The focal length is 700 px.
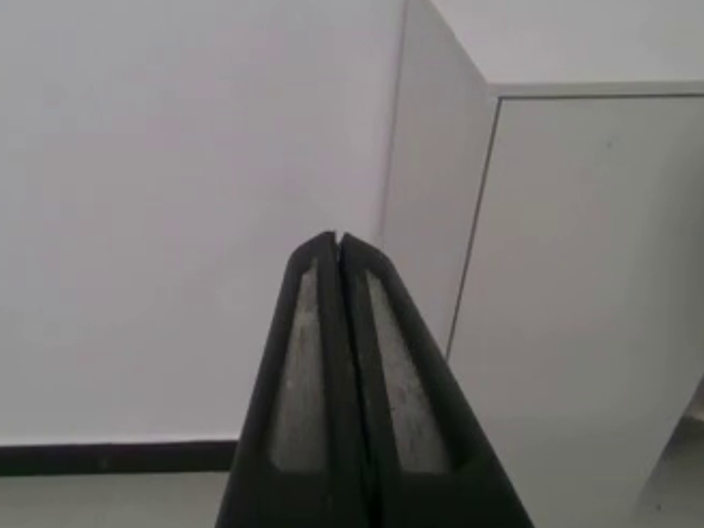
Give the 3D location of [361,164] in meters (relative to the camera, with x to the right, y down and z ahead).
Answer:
(0.008, -0.104, 0.752)

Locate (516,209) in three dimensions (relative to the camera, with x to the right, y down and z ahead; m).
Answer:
(0.106, -0.036, 0.481)

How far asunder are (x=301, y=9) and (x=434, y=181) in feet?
0.71

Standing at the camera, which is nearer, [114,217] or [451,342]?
[451,342]

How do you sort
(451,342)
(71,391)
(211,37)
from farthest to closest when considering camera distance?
(71,391)
(211,37)
(451,342)

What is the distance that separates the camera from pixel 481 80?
0.44 meters

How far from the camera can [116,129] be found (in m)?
0.69

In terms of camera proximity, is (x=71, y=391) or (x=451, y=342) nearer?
(x=451, y=342)

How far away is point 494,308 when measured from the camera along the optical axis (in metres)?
0.54

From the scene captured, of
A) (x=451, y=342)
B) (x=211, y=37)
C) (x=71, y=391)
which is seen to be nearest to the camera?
(x=451, y=342)

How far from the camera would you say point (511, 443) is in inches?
25.54

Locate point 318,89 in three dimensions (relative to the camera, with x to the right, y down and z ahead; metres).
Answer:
(-0.035, -0.170, 0.696)

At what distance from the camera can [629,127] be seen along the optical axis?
45.8 cm

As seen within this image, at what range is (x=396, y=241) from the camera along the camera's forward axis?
717 mm

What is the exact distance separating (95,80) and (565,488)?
23.93 inches

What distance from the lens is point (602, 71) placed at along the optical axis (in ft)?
1.45

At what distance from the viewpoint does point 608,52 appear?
47.0cm

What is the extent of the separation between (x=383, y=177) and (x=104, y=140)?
0.29 meters

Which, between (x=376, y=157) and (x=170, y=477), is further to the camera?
(x=170, y=477)

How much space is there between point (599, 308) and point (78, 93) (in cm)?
50.5

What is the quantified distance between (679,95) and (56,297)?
666mm

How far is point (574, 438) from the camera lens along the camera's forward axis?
66.1 cm

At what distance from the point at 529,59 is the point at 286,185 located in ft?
1.16
